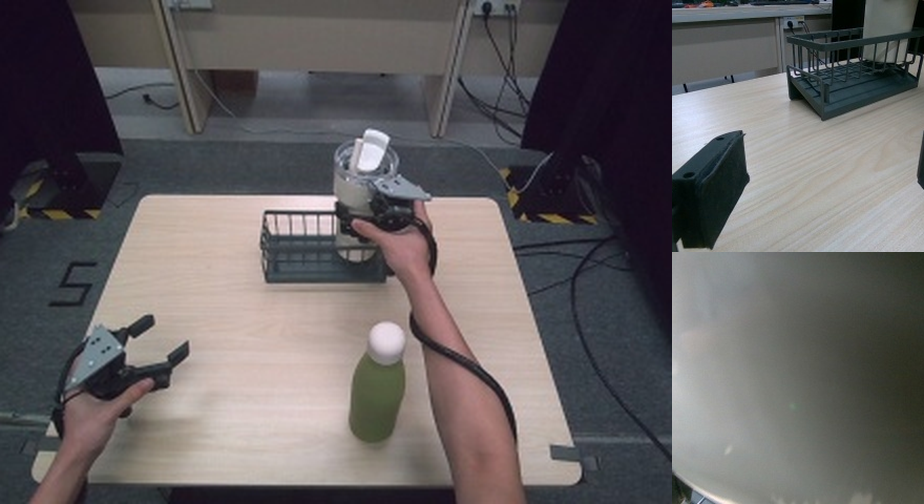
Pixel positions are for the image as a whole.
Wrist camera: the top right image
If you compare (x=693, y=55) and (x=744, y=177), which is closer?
(x=744, y=177)

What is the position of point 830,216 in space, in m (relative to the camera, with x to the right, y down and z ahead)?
(0.026, 0.073, 0.180)

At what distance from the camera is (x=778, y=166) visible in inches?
9.37

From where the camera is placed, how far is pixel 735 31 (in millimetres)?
1518

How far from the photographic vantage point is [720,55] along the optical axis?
1.54 metres

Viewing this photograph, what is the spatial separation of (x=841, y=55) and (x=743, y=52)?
70.9cm

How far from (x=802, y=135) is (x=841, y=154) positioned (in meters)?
0.06

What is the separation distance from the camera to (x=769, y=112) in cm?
35.1

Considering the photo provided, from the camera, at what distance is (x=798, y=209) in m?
0.19

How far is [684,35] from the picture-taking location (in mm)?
1385

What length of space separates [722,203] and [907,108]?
1.096ft

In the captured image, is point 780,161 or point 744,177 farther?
point 780,161

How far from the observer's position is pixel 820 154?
0.25 metres

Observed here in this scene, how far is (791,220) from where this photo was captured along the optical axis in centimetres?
18.0

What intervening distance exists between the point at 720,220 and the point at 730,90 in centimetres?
39.4

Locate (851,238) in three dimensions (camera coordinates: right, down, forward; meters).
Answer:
(0.039, 0.082, 0.162)

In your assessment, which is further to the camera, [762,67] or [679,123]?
[762,67]
